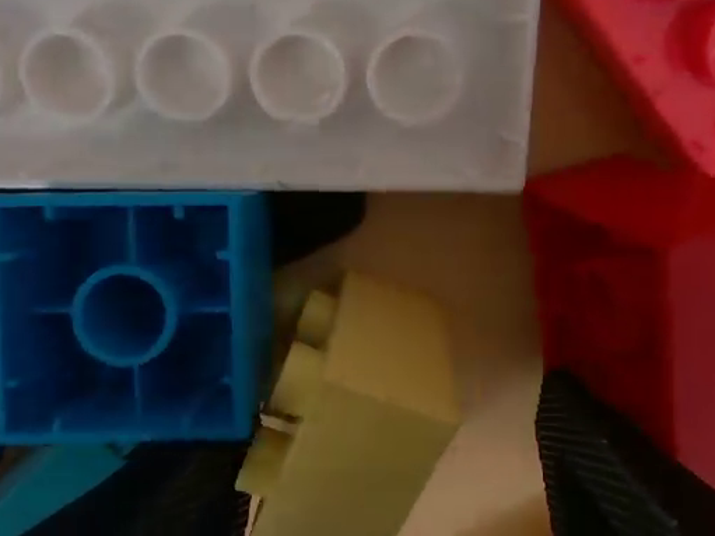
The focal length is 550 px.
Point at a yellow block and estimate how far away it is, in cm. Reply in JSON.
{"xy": [371, 412], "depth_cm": 6.9}
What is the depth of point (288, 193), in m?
0.09
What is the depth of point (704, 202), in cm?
6.9
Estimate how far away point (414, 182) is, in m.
0.07
